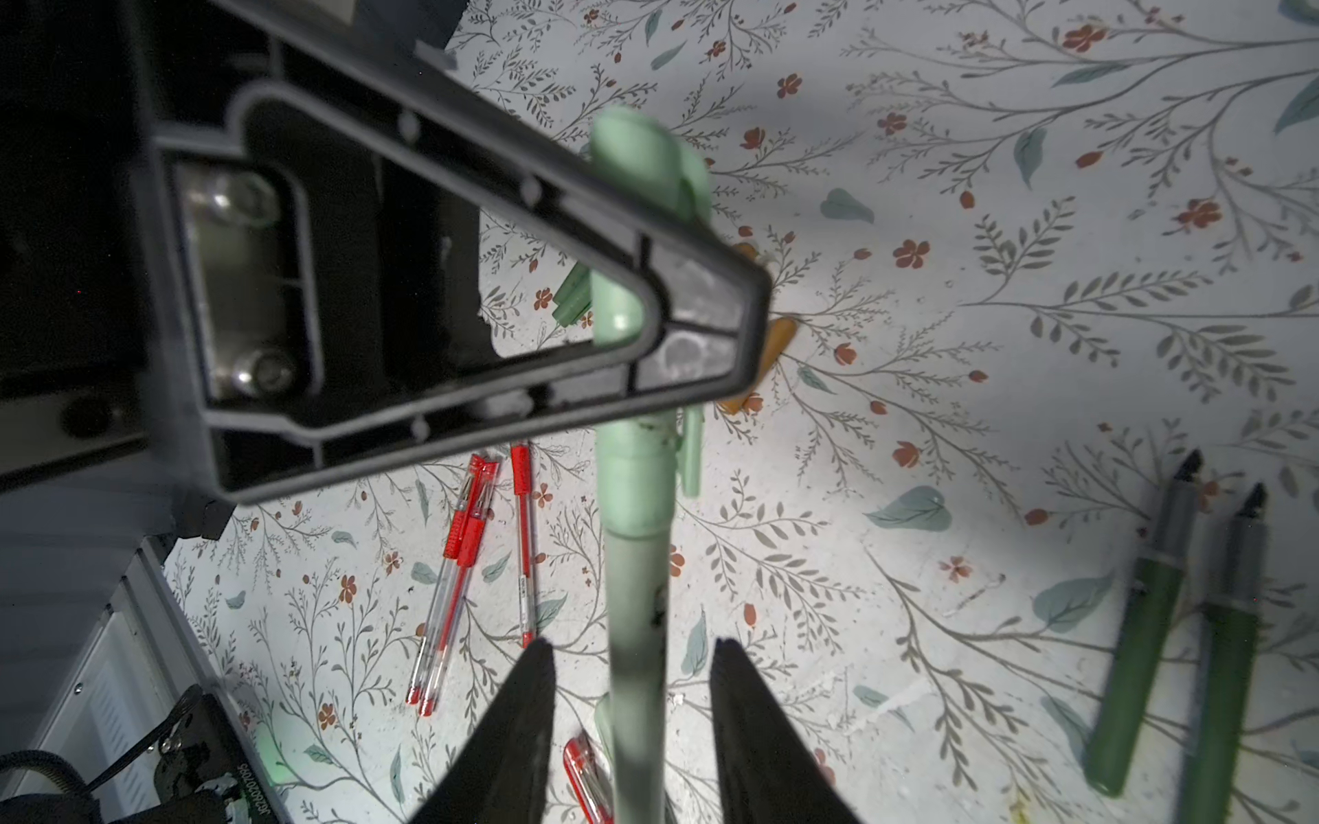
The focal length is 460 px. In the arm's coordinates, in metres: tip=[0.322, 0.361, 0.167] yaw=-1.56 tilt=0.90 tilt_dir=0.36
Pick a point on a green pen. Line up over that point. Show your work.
Green pen: pixel (1161, 564)
Where the gripper would land: (765, 625)
Gap right in the image ≈ 0.147 m
Gap up in the image ≈ 0.023 m
Image right, in the arm's axes = (cos(yaw), sin(yaw)) = (cos(-1.56), sin(-1.56)) = (0.011, -1.000)
Image up, in the arm's axes = (-sin(yaw), cos(yaw)) = (1.000, 0.011)
Move = gap right × image right + gap up × image up = 0.147 × (0.011, -1.000) + 0.023 × (1.000, 0.011) = (0.025, -0.147) m
New position = tip + move = (0.322, 0.361) + (0.025, -0.147) = (0.347, 0.214) m
Length of the move = √(0.025² + (-0.147)²) = 0.149 m
Already lined up (within 0.02 m)? 0.149 ≥ 0.02, so no
